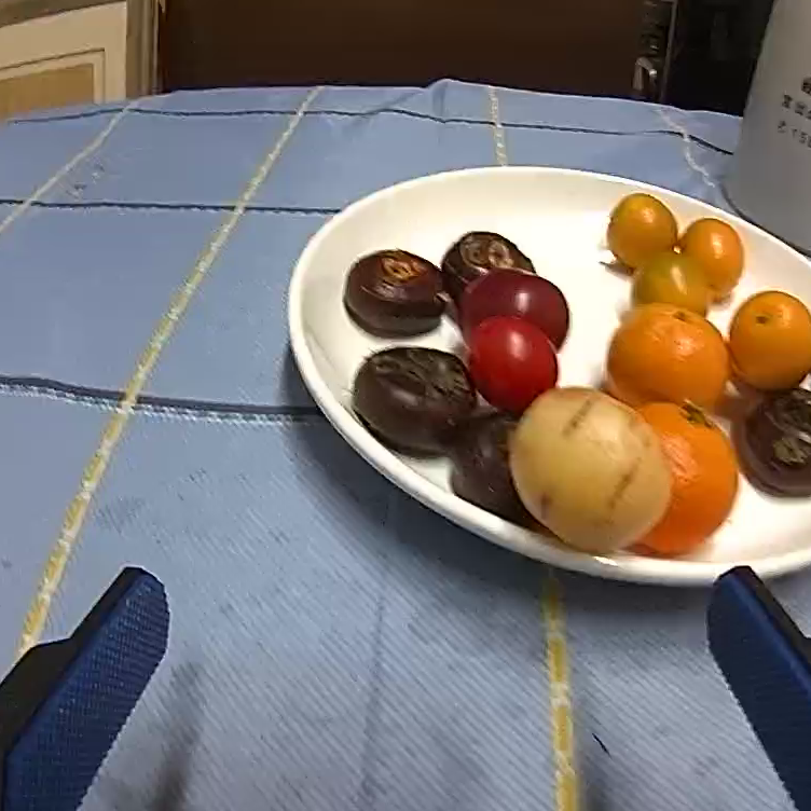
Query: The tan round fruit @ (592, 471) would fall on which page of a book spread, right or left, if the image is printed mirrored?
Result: Left
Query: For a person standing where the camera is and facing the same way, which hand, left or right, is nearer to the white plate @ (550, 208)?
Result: Right
